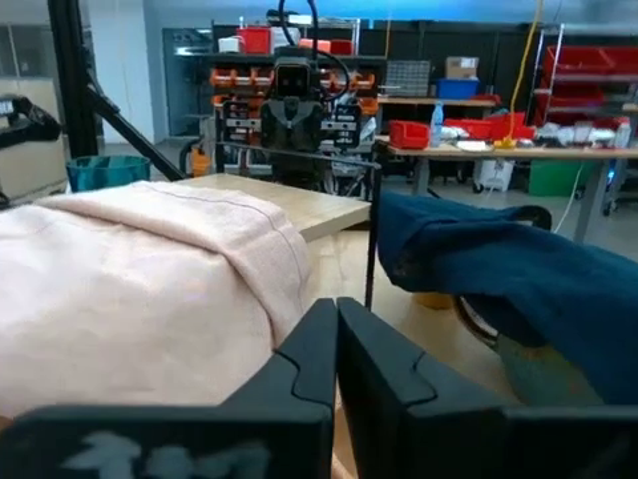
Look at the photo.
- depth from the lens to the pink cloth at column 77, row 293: 18.6cm
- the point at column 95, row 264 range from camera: 21.0cm
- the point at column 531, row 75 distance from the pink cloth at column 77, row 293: 511.9cm
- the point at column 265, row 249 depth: 25.8cm
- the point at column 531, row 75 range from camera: 446.9cm
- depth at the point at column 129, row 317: 18.9cm
